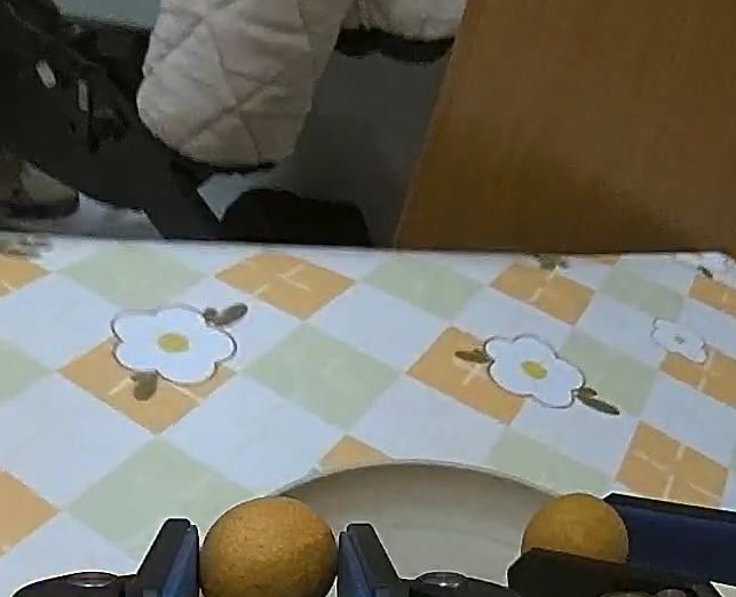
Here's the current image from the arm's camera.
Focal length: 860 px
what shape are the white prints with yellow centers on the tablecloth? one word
flowers
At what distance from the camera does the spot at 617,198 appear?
25.1 in
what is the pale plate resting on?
the plate is on a checkered tablecloth with a floral print.
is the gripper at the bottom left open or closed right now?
closed around something
